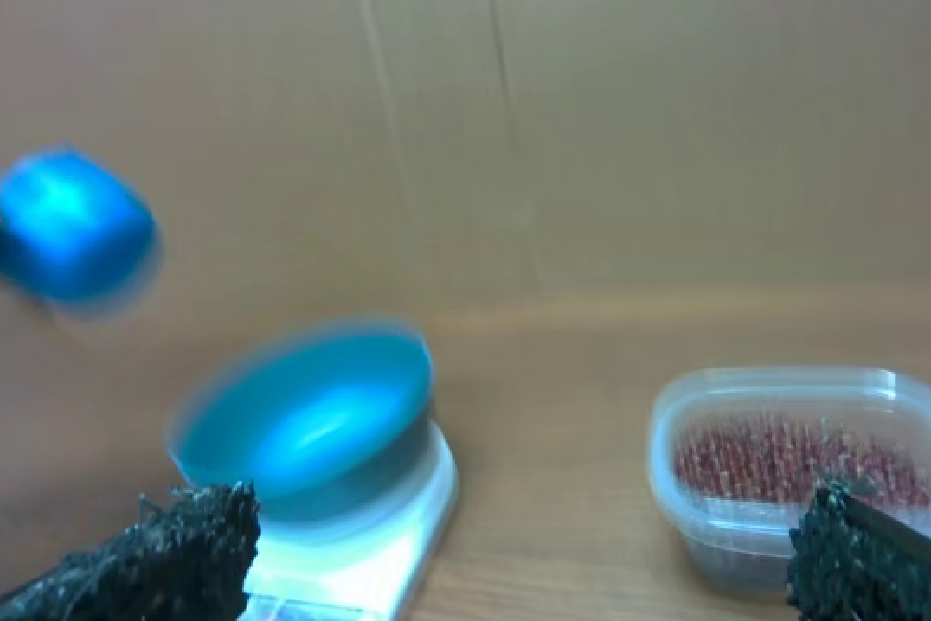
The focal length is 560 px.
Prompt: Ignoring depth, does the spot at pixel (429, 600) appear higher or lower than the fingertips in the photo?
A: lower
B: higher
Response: A: lower

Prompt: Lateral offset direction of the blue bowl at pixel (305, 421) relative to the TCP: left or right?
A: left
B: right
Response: A: left

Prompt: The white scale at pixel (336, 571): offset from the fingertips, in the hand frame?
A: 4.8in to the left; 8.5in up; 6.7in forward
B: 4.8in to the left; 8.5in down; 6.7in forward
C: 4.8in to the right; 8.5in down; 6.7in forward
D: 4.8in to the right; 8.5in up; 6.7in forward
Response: B: 4.8in to the left; 8.5in down; 6.7in forward

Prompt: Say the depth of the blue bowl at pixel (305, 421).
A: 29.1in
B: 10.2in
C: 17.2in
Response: C: 17.2in

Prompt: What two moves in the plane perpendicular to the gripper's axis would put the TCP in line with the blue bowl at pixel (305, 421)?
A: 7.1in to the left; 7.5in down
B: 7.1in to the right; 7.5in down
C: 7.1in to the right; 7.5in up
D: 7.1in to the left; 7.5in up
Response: A: 7.1in to the left; 7.5in down

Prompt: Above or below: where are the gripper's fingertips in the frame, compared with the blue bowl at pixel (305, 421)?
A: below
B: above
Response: A: below

